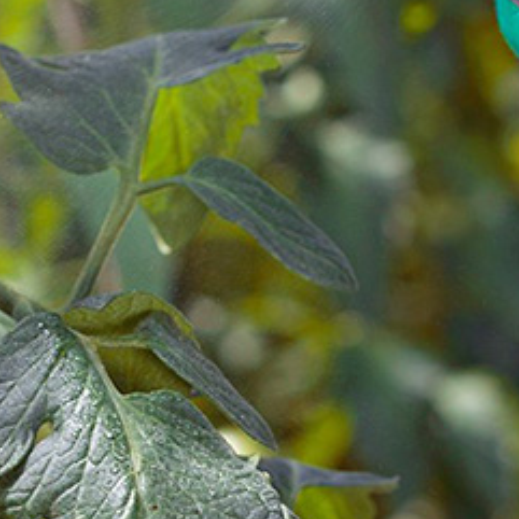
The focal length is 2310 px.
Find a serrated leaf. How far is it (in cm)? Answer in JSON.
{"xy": [113, 91], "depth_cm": 66.8}
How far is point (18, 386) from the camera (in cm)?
57.9
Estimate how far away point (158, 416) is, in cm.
58.2
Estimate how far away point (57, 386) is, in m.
0.581
